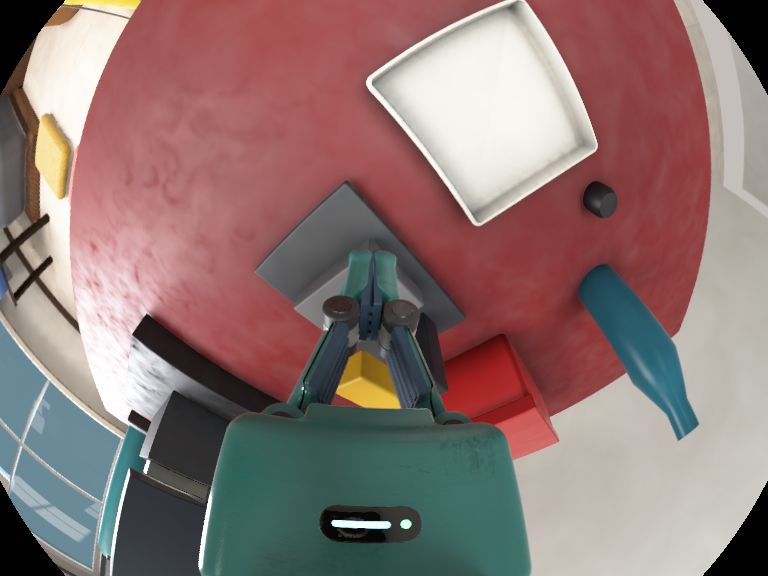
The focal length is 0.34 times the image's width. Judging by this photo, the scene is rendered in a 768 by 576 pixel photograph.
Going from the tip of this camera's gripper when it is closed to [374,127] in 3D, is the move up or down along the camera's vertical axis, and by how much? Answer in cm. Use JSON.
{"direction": "up", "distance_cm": 10.8}

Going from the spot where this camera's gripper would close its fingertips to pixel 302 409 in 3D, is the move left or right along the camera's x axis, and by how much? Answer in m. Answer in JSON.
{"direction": "left", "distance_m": 0.019}

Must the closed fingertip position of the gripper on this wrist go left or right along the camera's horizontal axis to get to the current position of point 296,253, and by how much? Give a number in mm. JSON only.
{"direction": "left", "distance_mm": 66}

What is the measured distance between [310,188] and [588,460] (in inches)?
37.06

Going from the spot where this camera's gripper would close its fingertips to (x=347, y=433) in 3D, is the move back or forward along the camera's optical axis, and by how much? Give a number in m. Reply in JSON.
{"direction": "back", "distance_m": 0.086}

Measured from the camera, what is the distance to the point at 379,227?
0.194 meters

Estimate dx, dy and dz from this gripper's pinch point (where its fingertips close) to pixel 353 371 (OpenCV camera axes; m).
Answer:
(-0.012, 0.053, 0.013)

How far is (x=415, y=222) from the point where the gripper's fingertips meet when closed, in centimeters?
8.9

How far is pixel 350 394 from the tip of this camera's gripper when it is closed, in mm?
74

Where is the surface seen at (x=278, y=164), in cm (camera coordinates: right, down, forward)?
(-7.9, -9.3, 16.8)

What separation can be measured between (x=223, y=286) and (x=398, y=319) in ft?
0.742

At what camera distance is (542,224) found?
200 millimetres

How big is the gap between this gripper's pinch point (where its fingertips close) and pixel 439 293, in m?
0.116

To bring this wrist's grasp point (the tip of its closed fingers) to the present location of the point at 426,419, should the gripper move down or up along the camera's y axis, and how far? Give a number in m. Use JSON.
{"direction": "down", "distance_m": 0.036}

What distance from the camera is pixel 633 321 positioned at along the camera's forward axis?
0.165m

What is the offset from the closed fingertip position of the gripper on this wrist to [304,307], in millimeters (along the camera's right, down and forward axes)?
(-62, 19, 79)

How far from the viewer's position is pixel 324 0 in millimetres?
91

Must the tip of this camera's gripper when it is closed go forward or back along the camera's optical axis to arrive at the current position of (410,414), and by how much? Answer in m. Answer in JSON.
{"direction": "back", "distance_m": 0.077}

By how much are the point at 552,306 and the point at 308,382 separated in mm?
296

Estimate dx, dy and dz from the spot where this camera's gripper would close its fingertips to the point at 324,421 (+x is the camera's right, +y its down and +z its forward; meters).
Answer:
(-0.007, 0.034, -0.082)
